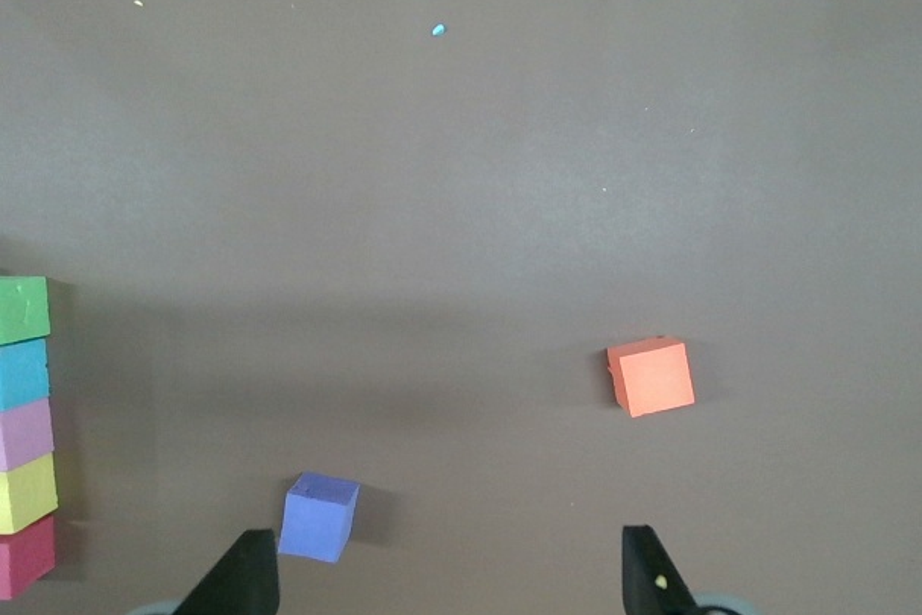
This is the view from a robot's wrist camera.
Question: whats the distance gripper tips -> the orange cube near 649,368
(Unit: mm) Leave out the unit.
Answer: 409

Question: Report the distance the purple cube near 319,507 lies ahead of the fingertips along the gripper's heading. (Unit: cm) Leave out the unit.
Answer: 38.4

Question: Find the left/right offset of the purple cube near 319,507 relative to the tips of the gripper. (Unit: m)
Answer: left by 0.149

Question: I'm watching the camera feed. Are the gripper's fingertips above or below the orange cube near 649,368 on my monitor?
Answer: below

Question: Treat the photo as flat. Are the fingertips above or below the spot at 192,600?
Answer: above

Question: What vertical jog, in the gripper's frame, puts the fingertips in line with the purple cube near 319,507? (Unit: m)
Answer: down by 0.165

